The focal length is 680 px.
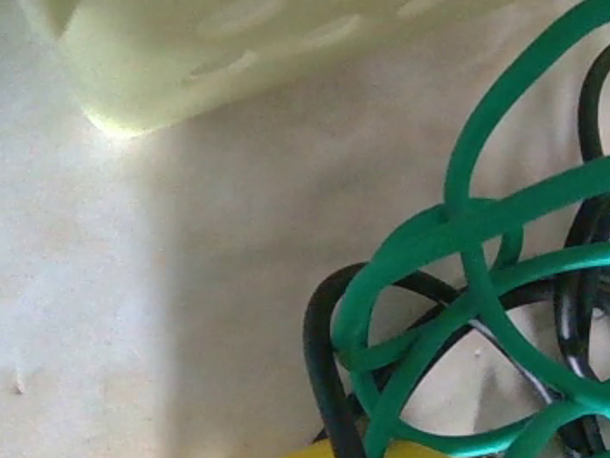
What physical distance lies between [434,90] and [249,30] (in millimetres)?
48

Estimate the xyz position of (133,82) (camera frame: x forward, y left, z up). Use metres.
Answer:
(0.073, 0.018, 0.015)

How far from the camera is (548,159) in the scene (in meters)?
0.114

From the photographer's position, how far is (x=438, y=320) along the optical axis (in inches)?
3.52

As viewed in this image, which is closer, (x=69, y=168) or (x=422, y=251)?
(x=422, y=251)

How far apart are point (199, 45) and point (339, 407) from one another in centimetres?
4.2

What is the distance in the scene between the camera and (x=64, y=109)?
97 millimetres

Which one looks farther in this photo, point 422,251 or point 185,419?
point 185,419

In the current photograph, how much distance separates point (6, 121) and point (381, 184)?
2.12 inches

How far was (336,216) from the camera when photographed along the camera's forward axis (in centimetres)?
10.3

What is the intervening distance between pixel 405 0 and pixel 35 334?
0.064 meters

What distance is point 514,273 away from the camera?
0.090m

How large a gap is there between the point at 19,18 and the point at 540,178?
3.28 inches

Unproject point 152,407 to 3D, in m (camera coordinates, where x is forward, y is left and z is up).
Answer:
(0.093, 0.020, -0.024)

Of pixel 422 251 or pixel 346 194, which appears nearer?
pixel 422 251

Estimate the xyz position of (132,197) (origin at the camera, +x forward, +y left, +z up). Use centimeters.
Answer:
(9.7, 2.4, 0.4)

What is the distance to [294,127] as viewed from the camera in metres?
0.104

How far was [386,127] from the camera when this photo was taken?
0.108 m

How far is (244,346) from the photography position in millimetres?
97

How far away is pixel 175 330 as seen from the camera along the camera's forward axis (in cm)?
9.5
